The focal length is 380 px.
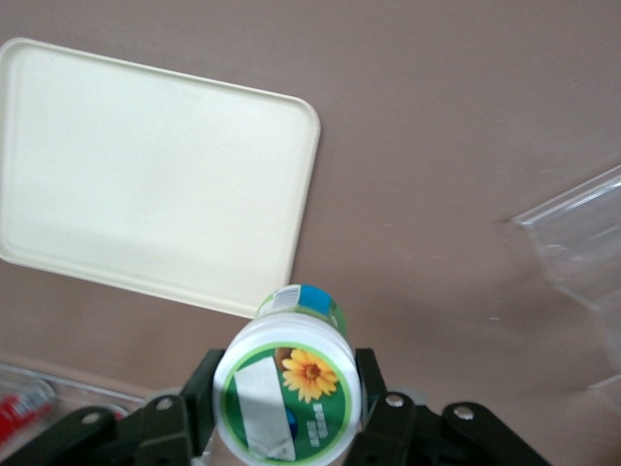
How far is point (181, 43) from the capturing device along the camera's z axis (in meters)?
0.425

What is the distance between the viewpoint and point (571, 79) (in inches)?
16.04

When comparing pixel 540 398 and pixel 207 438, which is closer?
pixel 207 438

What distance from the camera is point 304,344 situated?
5.04 inches

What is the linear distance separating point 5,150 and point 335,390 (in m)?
0.530

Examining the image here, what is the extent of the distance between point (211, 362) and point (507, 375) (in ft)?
1.497

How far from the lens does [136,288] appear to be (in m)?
0.475

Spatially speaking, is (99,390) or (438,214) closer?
(438,214)

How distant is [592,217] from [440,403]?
0.291 m

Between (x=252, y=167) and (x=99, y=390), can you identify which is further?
(x=99, y=390)

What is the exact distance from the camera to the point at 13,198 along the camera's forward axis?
18.30 inches

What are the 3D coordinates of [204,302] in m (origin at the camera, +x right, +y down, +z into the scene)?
(-0.140, 0.087, 0.473)

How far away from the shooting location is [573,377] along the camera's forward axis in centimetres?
46.2

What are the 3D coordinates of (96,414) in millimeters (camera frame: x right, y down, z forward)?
(-60, 49, 101)

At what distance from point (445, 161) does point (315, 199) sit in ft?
0.513

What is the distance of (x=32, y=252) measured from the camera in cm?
47.6

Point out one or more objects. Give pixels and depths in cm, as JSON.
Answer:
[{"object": "tray", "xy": [147, 165], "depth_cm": 44.9}, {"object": "gum", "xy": [292, 387], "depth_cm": 12.9}]

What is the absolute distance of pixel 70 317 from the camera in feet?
1.605
